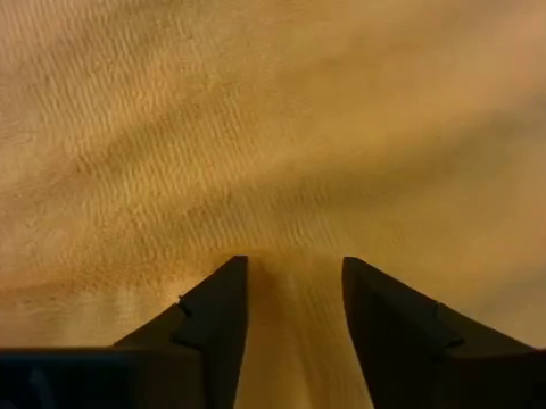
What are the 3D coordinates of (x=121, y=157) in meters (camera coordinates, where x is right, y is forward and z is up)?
(-0.045, 0.108, 0.014)

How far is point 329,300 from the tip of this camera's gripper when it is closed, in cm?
1.5

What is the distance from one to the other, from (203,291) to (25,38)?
0.10 metres

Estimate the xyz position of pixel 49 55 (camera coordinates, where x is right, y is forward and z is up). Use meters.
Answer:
(-0.068, 0.109, 0.045)

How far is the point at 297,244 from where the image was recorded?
11.4 centimetres

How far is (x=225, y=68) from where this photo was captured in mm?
116

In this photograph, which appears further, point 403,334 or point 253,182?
point 253,182

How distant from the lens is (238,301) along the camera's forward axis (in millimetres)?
84

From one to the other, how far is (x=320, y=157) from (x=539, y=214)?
0.262ft

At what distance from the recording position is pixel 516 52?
0.13 m

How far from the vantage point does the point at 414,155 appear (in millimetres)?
121

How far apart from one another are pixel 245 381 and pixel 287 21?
114mm

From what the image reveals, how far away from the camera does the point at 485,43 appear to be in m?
0.13

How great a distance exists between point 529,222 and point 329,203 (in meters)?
0.07

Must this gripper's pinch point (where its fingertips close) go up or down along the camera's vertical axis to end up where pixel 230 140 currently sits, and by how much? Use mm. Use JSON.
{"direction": "up", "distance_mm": 40}

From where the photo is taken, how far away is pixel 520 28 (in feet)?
0.43

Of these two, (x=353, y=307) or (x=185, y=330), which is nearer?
(x=185, y=330)

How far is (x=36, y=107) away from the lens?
0.11m

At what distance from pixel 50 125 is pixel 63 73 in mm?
16

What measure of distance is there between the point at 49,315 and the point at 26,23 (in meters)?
0.09

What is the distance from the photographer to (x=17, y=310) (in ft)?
0.34

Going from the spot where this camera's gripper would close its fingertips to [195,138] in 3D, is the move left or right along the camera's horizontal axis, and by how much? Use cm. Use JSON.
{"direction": "left", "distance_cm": 3.1}

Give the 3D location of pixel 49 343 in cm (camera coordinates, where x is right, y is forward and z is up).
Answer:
(-6.6, 10.5, -4.1)

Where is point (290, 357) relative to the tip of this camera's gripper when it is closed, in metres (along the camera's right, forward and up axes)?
(-0.001, 0.005, -0.028)

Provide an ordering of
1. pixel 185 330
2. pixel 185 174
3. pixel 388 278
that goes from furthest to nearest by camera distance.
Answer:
pixel 185 174 → pixel 388 278 → pixel 185 330

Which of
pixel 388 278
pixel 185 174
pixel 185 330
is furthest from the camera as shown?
pixel 185 174
